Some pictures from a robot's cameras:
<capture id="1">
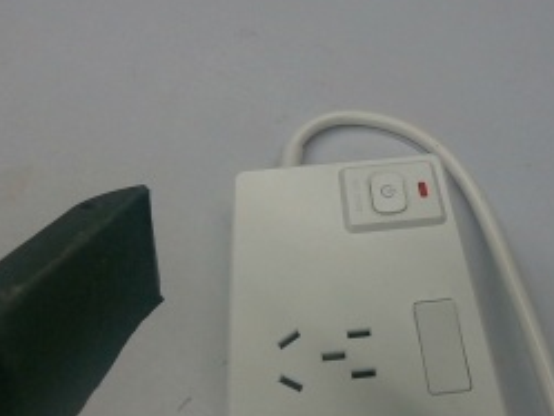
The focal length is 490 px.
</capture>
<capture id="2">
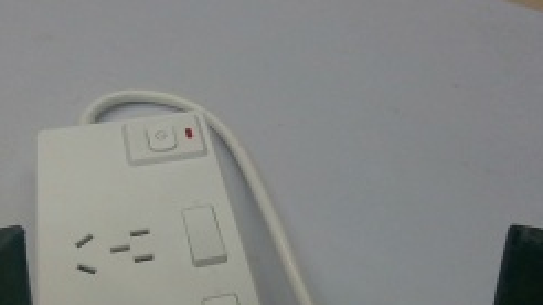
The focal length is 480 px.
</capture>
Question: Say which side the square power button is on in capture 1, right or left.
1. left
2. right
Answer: 2

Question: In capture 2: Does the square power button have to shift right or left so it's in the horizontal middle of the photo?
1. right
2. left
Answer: 1

